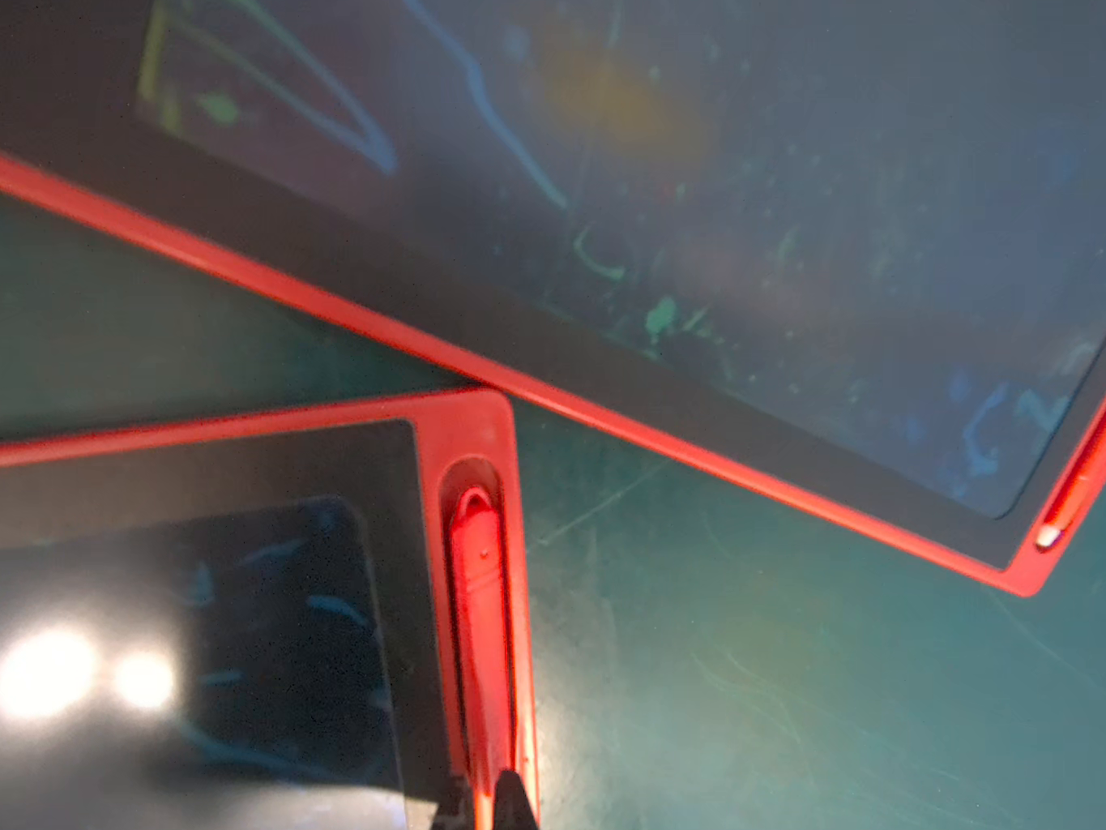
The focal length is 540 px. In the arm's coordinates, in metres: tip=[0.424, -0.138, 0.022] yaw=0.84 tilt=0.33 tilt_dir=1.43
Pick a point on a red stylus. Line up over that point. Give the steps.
Red stylus: at (477, 588)
Spot straight below the gripper: (477, 768)
Offset right in the image ≈ 0.000 m
Offset up in the image ≈ 0.035 m
Image right, in the arm's axes = (cos(yaw), sin(yaw)) = (cos(0.84), sin(0.84)) = (0.667, 0.745)
Image up, in the arm's axes = (-sin(yaw), cos(yaw)) = (-0.745, 0.667)
Move = offset right · image right + offset up · image up = 0.000 · (0.667, 0.745) + 0.035 · (-0.745, 0.667) = (-0.026, 0.023) m
Target = tip + move = (0.424, -0.138) + (-0.026, 0.023) = (0.398, -0.115) m
Distance to move = √((-0.026)² + 0.023²) = 0.035 m
Lined up already (within 0.02 m)? 0.035 ≥ 0.02, so no
